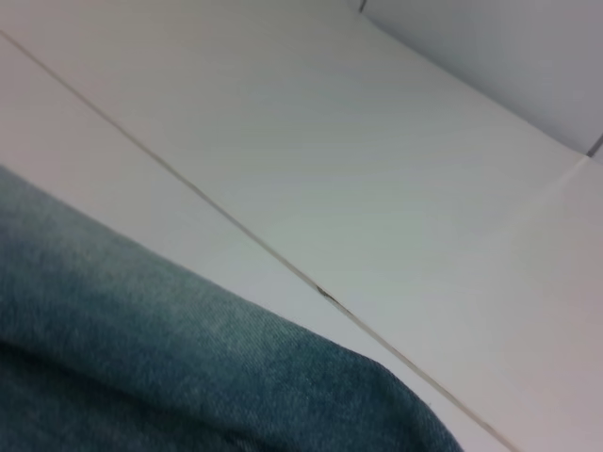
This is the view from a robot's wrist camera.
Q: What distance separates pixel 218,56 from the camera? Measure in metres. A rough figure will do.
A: 0.54 m
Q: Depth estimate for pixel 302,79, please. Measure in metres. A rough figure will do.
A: 0.57 m
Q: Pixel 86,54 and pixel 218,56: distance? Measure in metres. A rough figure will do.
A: 0.13 m
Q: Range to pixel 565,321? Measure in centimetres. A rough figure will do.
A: 40 cm
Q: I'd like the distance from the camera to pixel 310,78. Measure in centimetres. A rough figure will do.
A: 58 cm
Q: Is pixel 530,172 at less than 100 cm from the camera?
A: Yes
